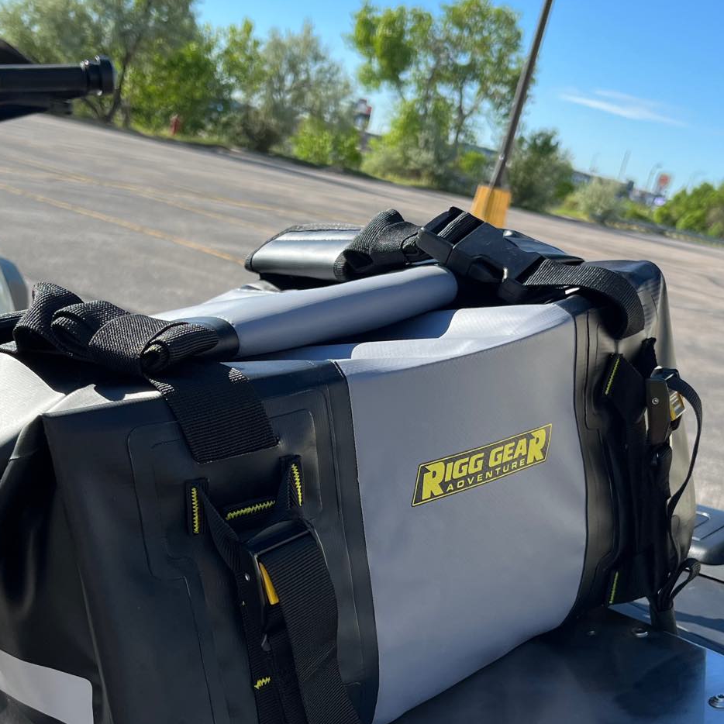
<question>What's the distance from my viewpoint to the black and gray luggage bag in mm?</question>
<answer>658 mm</answer>
<question>Not the pixel distance, the real one: how far is the black nylon strap seen at (310, 690) from the handlebar grip seen at (54, 80) in mm?</question>
<answer>934 mm</answer>
<question>Depth-wise, the black nylon strap seen at (310, 690) or the strap buckle seen at (480, 254): which comes first?</question>
<answer>the black nylon strap</answer>
<question>If I'm looking through this camera, how far away is the handlebar grip in mm?</question>
<answer>1407 mm</answer>
<question>I'd like the distance from the camera to the spot at (19, 594). (Unit: mm)</question>
<answer>644 mm</answer>
